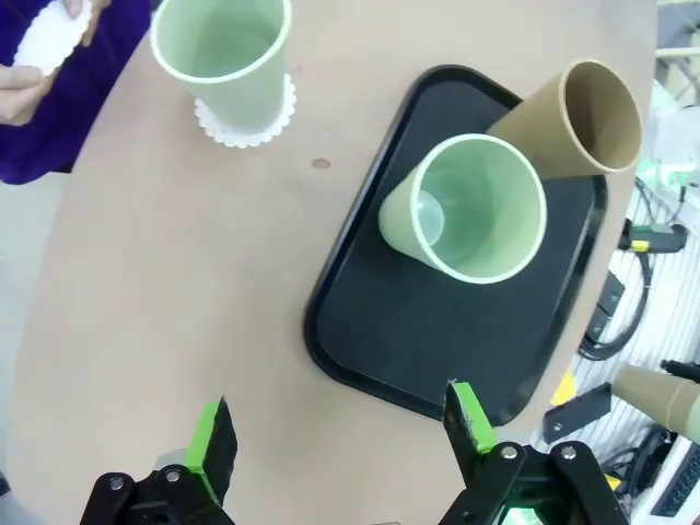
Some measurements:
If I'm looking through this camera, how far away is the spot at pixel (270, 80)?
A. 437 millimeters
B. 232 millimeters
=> B.
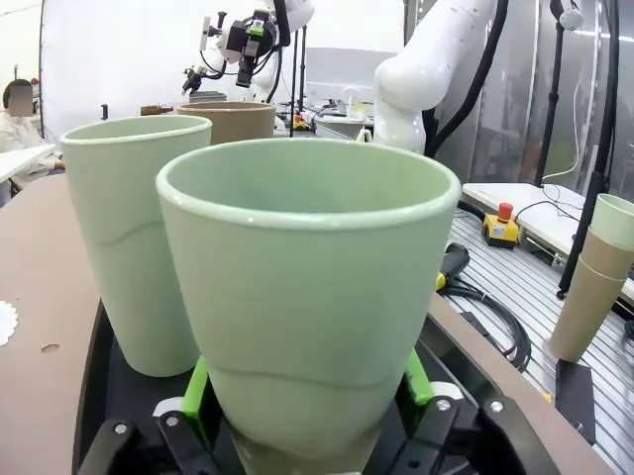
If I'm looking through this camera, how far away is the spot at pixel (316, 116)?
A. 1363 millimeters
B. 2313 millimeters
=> B.
